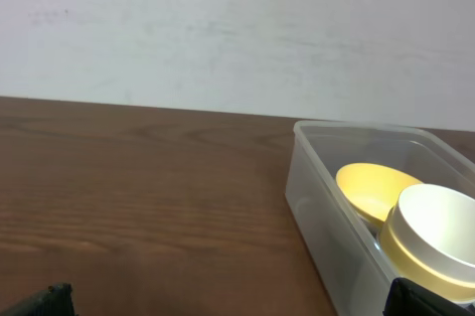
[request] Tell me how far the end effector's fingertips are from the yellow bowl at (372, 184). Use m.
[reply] 0.338 metres
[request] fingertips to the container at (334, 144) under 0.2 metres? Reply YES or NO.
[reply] NO
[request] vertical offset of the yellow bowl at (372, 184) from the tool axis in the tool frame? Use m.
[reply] 0.099 metres down
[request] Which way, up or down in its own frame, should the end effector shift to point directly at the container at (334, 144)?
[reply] down
